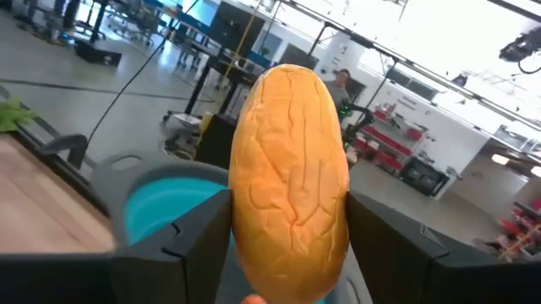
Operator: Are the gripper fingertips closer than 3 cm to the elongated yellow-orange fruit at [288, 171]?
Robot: Yes
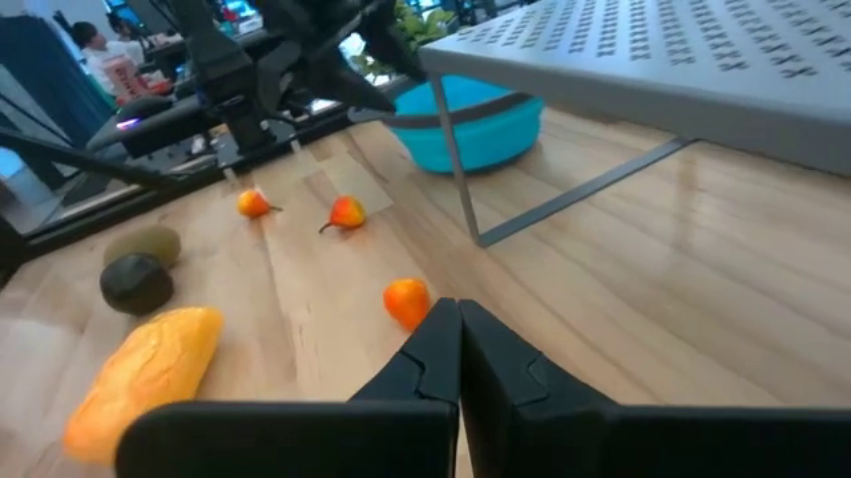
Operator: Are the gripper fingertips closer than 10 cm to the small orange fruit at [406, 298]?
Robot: No
